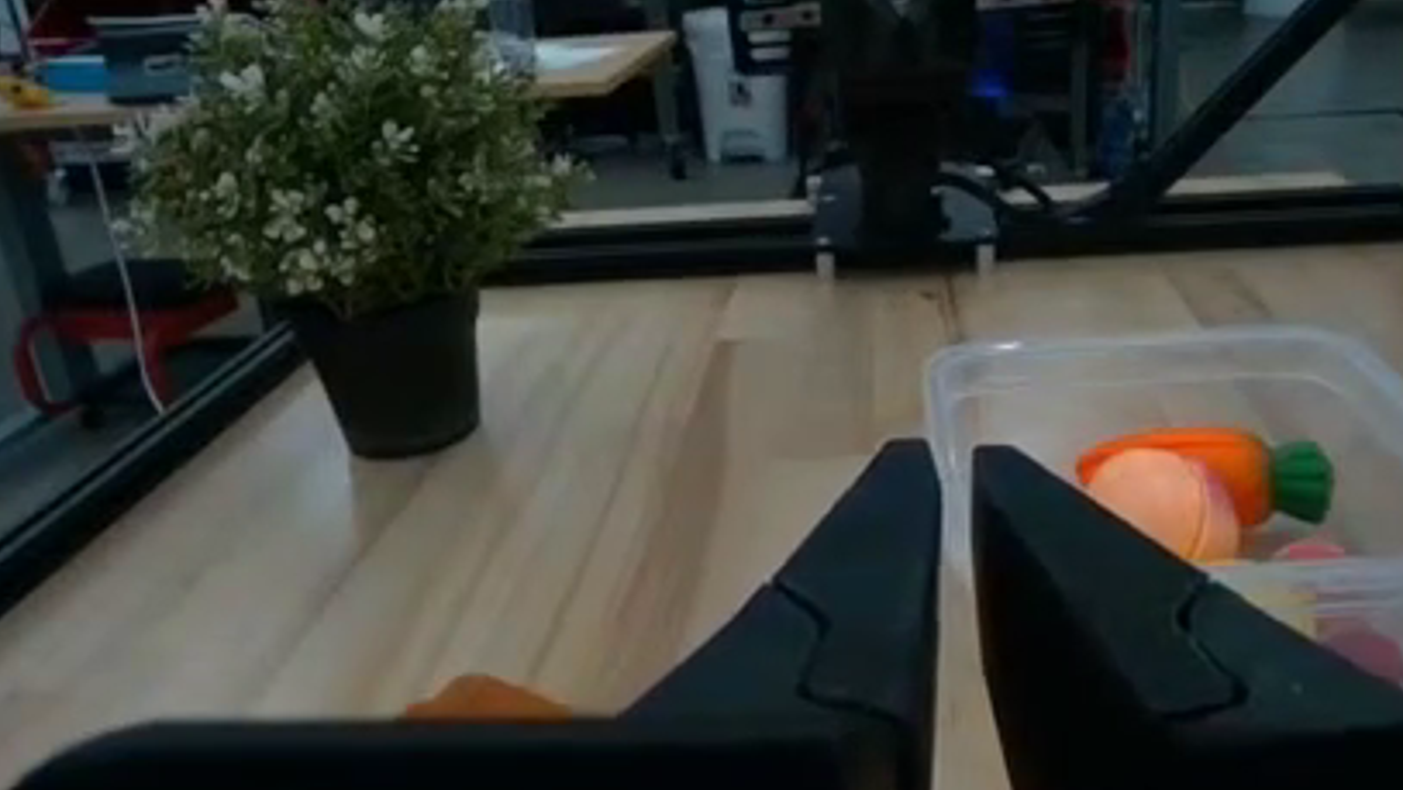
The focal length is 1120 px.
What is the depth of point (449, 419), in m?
0.548
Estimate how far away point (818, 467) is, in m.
0.509
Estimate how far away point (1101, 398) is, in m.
0.451
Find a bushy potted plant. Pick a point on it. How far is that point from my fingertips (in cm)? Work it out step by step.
Where the fingertips would meet: pixel (959, 510), depth ≈ 11.0 cm
Bushy potted plant: pixel (353, 181), depth ≈ 45.8 cm
Forward = object depth − fingertip depth = 45.8 − 11.0 = 34.8 cm
Right of the fingertips ≈ -21.7 cm
Down from the fingertips ≈ -7.4 cm
Distance = √(forward² + right² + down²) = √(34.8² + (-21.7)² + (-7.4)²) = 41.7 cm
